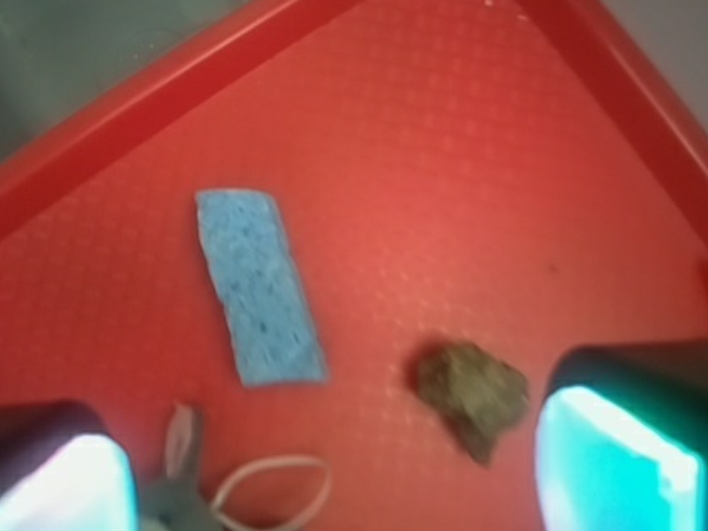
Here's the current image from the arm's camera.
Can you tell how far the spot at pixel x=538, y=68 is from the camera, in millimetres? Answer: ~216 millimeters
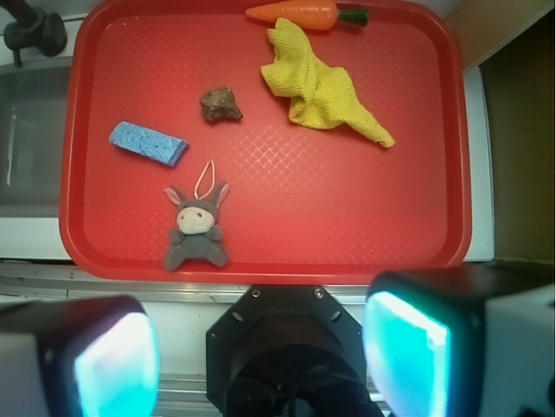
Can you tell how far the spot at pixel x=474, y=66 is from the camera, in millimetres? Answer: ~285 millimeters
